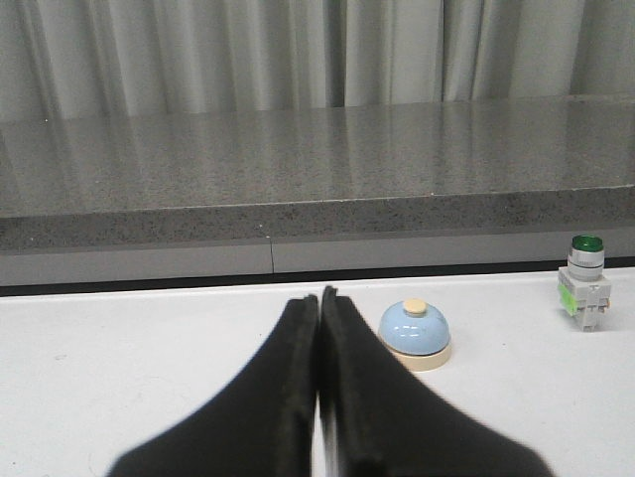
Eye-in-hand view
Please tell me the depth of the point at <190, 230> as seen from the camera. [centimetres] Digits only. 52.0
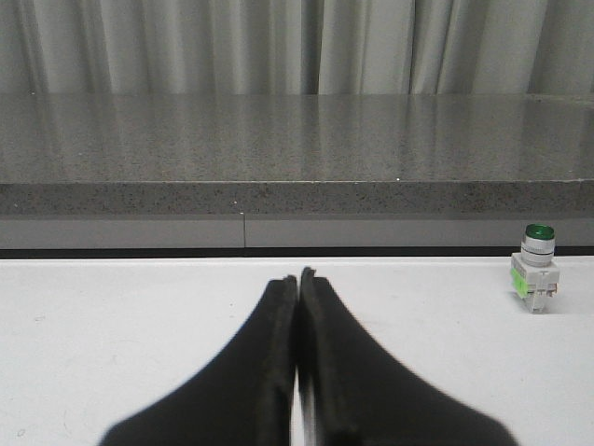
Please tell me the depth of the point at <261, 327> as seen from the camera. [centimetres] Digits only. 9.5
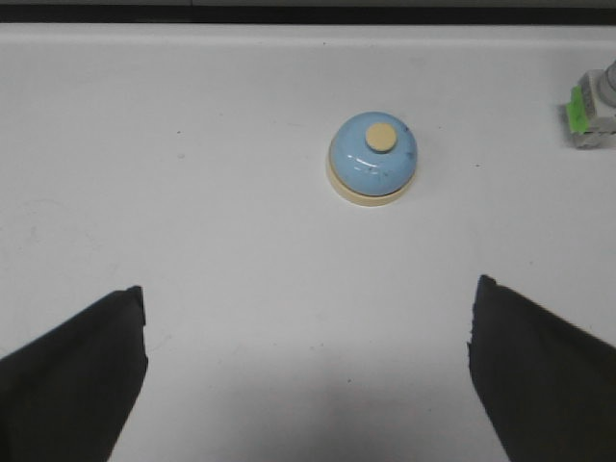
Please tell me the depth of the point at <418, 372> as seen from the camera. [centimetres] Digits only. 29.1
